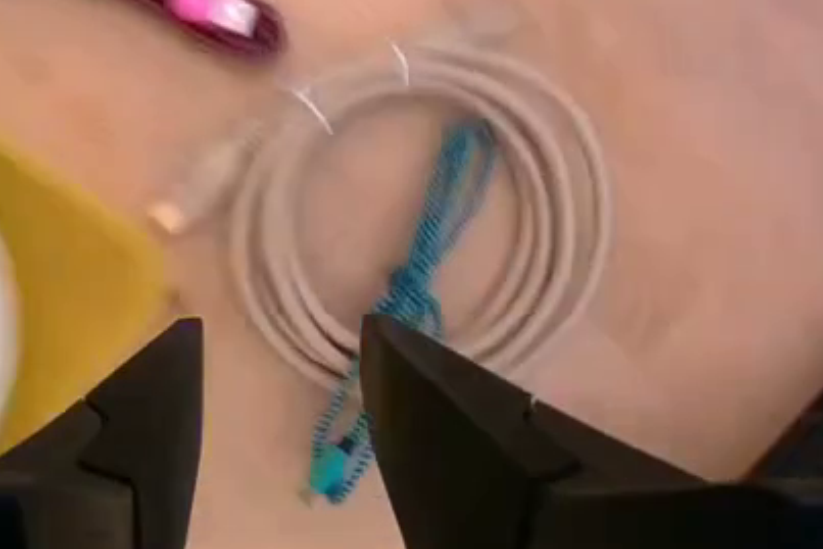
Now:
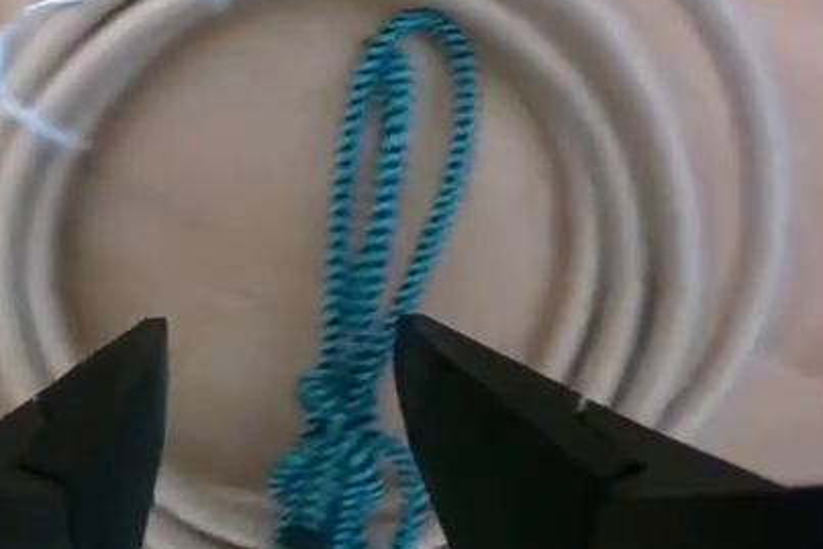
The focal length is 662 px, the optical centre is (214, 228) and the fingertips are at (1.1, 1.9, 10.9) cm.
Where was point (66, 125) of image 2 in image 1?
[332, 126]
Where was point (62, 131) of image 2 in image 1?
[330, 128]
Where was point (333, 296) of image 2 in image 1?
[417, 233]
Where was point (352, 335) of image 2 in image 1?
[424, 249]
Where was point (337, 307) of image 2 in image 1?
[417, 241]
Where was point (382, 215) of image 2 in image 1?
[445, 207]
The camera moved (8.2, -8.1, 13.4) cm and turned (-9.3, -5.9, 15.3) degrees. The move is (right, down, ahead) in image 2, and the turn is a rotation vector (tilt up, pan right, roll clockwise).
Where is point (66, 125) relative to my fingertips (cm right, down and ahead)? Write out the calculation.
Same point in image 1: (332, 126)
Lens distortion: small
Corrected for the turn = (332, 126) rotated by (9.3, 5.9, -15.3) degrees = (362, -30)
Disparity in x = 362 - 66 = 296 px
Pixels from centre = 362 - 214 = 148 px
Depth = (focal length · move right - pixels from centre · move ahead) / disparity = (662 · 8.2 - 148 · 13.4) / 296 = (5428.4 - 1983.2) / 296 = 3445.2 / 296 = 11.6 cm
Right of the camera = (x - centre x) · depth / focal length = (66 - 214) · 11.6 / 662 = -2.6 cm
Down from the camera = (y - centre y) · depth / focal length = (125 - 228) · 11.6 / 662 = -1.8 cm
From the fingertips = (right, down, depth) - fingertips = (-2.6, -1.8, 11.6) - (1.1, 1.9, 10.9) = (-3.7, -3.7, 0.7) cm
Between the fingers? no
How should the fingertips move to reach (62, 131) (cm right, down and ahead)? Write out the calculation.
Same point in image 1: (330, 128)
Lens distortion: small
Corrected for the turn = (330, 128) rotated by (9.3, 5.9, -15.3) degrees = (360, -27)
Disparity in x = 360 - 62 = 298 px
Pixels from centre = 360 - 214 = 146 px
Depth = (focal length · move right - pixels from centre · move ahead) / disparity = (662 · 8.2 - 146 · 13.4) / 298 = (5428.4 - 1956.4) / 298 = 3472 / 298 = 11.7 cm
Right of the camera = (x - centre x) · depth / focal length = (62 - 214) · 11.7 / 662 = -2.7 cm
Down from the camera = (y - centre y) · depth / focal length = (131 - 228) · 11.7 / 662 = -1.7 cm
From the fingertips = (right, down, depth) - fingertips = (-2.7, -1.7, 11.7) - (1.1, 1.9, 10.9) = (-3.8, -3.6, 0.8) cm
Between the fingers? no
